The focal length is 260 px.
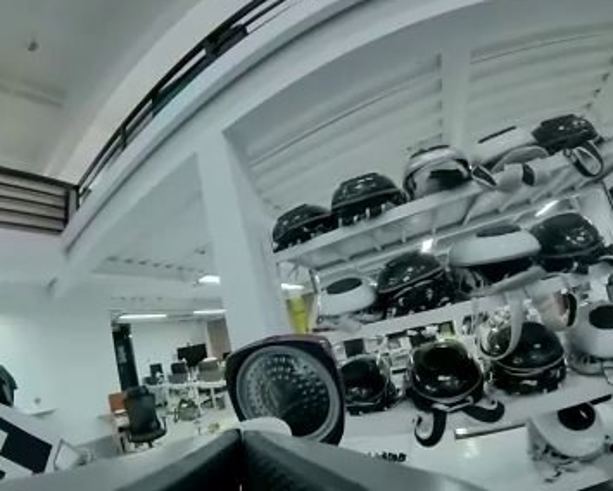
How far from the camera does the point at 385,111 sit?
209.5 cm

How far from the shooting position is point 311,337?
0.494 metres

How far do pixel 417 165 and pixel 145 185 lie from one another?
5.631 ft

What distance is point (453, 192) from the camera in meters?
1.038

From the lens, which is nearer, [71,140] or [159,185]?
[159,185]

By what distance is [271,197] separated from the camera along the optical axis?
9.557 ft

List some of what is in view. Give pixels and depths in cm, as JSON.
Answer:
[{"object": "cooker lid", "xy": [287, 382], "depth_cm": 50.2}]

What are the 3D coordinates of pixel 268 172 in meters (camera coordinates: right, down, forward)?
(-0.334, -0.690, 2.452)

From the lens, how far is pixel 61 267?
7.565ft

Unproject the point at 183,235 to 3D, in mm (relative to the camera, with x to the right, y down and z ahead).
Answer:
(-1518, -163, 3073)

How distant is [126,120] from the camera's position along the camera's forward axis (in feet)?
7.877

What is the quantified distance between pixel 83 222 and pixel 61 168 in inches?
115.31

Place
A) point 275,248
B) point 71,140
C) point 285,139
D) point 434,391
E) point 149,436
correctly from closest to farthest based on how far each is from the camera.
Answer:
point 434,391 < point 275,248 < point 285,139 < point 149,436 < point 71,140

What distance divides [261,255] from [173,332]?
17.919 feet

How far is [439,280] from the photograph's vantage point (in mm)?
1057

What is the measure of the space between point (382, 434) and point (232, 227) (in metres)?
1.174

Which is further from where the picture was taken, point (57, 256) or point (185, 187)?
point (57, 256)

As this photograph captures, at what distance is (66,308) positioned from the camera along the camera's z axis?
9.569ft
